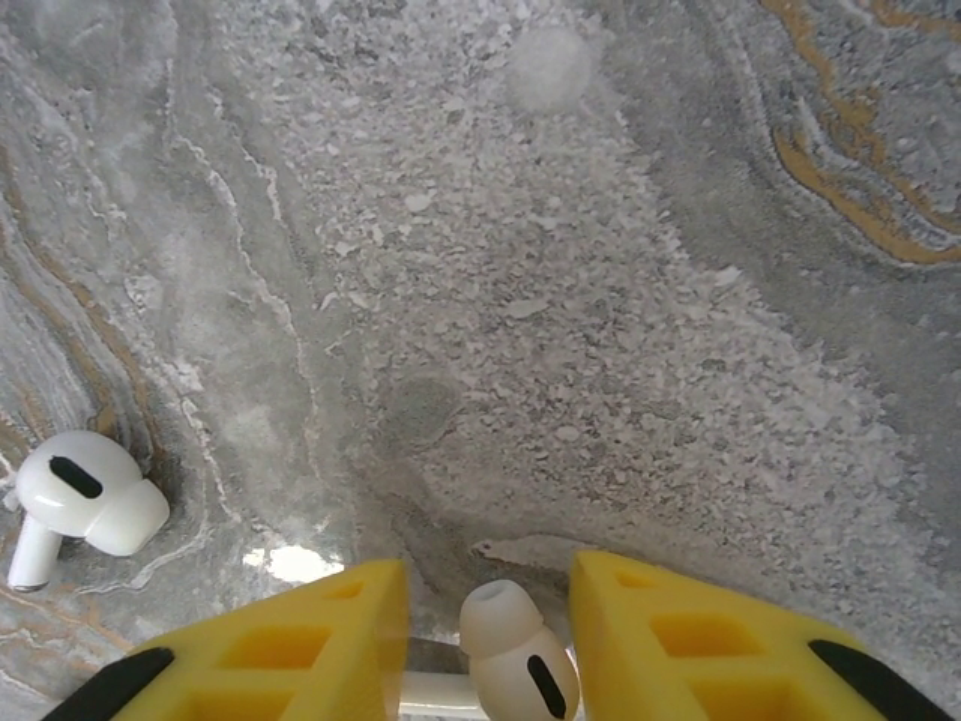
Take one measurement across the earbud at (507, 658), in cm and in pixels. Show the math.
Actual size ≈ 1.5 cm
Opposite edges: (469, 670), (561, 642)
Size in the image = √((561 − 469)² + (670 − 642)²) = 96 px
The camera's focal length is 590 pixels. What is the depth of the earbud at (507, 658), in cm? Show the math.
Distance = focal length × actual size / size in the image = 590 × 1.5 / 96 = 9.2 cm
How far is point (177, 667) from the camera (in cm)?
6.1
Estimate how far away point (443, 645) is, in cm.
9.9
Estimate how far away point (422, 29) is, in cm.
8.6
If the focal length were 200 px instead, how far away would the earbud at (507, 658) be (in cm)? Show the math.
Distance = focal length × actual size / size in the image = 200 × 1.5 / 96 = 3.1 cm
